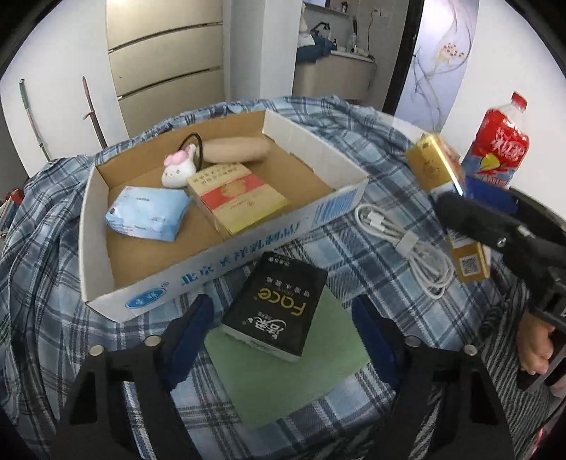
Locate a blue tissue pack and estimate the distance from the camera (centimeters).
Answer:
[146,212], 15.2 centimeters

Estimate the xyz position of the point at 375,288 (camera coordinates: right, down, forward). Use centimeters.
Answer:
(7.4, 4.0, 15.9)

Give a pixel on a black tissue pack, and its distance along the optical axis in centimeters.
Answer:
(278,304), 12.0 centimeters

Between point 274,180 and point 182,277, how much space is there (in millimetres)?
142

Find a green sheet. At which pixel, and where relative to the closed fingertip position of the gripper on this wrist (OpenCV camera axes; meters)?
(283, 375), offset (0.000, 0.046, -0.019)

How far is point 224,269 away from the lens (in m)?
0.146

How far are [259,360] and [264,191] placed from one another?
5.03 inches

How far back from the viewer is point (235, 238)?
12.6cm

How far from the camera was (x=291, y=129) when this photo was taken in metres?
0.238

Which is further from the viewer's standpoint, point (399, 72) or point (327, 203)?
point (399, 72)

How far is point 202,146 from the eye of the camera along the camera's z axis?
0.192 metres

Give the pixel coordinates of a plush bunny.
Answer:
(178, 170)

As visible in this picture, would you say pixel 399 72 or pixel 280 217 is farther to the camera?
pixel 399 72

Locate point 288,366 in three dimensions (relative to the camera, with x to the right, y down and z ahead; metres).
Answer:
(0.003, 0.077, 0.115)

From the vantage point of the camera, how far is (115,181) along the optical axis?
19.9 cm

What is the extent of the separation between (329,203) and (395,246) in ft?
0.245

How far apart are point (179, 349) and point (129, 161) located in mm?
236

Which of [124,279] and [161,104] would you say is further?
[161,104]

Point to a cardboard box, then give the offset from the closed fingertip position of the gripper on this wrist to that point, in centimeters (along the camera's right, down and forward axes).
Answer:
[226, 258], offset (-3.6, -2.2, 0.6)

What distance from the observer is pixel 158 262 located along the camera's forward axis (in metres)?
0.153

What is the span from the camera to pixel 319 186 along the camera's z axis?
0.739ft

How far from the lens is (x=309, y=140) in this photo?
0.223m
